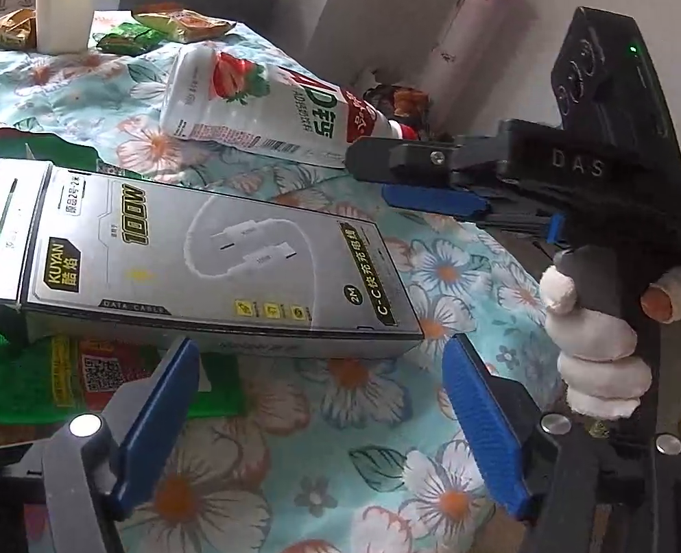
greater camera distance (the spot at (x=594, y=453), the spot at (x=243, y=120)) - the spot at (x=243, y=120)
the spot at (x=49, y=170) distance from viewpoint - 14.2 cm
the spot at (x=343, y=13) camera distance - 126.4 cm
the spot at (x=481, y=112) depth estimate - 160.8 cm
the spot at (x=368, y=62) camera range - 160.3 cm
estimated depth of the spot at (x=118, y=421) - 7.7 cm
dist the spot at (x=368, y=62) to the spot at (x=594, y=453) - 179.5 cm
